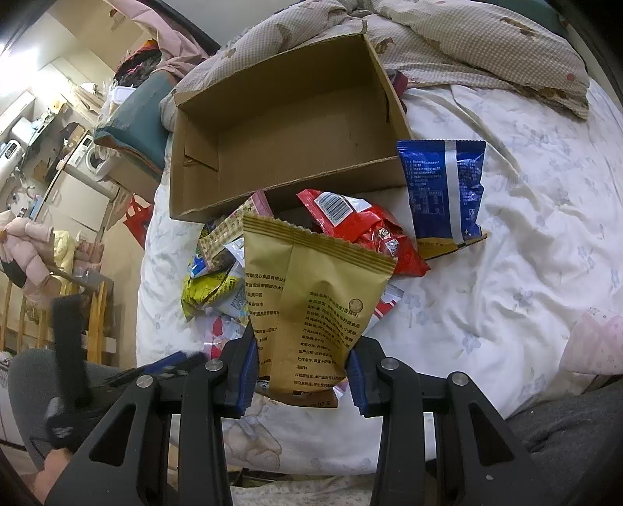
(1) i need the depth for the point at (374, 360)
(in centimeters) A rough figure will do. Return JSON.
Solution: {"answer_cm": 8}
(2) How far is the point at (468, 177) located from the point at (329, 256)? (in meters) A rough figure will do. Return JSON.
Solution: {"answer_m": 0.15}
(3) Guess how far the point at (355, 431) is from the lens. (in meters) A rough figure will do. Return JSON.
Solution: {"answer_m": 0.17}
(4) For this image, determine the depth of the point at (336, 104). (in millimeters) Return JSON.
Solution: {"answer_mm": 295}
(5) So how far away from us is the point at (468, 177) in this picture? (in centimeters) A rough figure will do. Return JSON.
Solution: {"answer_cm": 14}
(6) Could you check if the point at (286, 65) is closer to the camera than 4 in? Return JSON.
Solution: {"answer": false}
